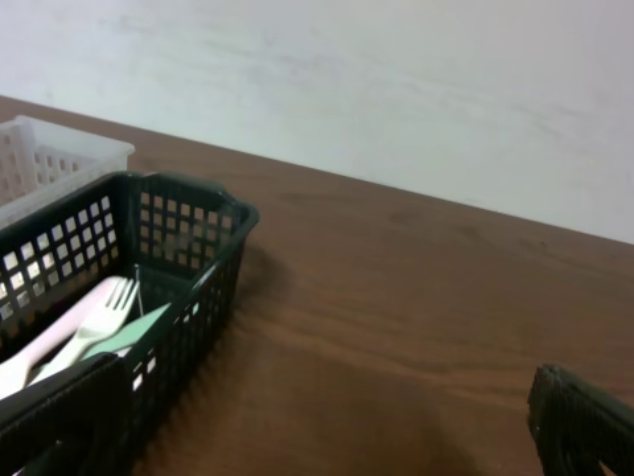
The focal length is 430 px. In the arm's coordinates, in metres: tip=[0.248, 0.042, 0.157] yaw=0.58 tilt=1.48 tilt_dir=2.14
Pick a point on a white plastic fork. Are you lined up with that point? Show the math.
White plastic fork: pixel (101, 324)
Going straight down, the gripper lands: below the image
Offset right in the image ≈ -0.142 m
Offset up in the image ≈ 0.160 m
Image right, in the arm's axes = (cos(yaw), sin(yaw)) = (cos(0.58), sin(0.58)) = (0.836, 0.548)
Image up, in the arm's axes = (-sin(yaw), cos(yaw)) = (-0.548, 0.836)
Move = offset right · image right + offset up · image up = -0.142 · (0.836, 0.548) + 0.160 · (-0.548, 0.836) = (-0.206, 0.056) m
Goal = tip + move = (0.248, 0.042) + (-0.206, 0.056) = (0.042, 0.098) m
Length of the move = √((-0.206)² + 0.056²) = 0.213 m
Lined up (within 0.02 m)? 0.213 ≥ 0.02, so no
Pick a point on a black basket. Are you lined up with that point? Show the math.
Black basket: pixel (153, 229)
Going straight down, the gripper lands: below the image
Offset right in the image ≈ -0.133 m
Offset up in the image ≈ 0.247 m
Image right, in the arm's axes = (cos(yaw), sin(yaw)) = (cos(0.58), sin(0.58)) = (0.836, 0.548)
Image up, in the arm's axes = (-sin(yaw), cos(yaw)) = (-0.548, 0.836)
Move = offset right · image right + offset up · image up = -0.133 · (0.836, 0.548) + 0.247 · (-0.548, 0.836) = (-0.247, 0.134) m
Goal = tip + move = (0.248, 0.042) + (-0.247, 0.134) = (0.001, 0.176) m
Length of the move = √((-0.247)² + 0.134²) = 0.281 m
Lined up (within 0.02 m)? 0.281 ≥ 0.02, so no
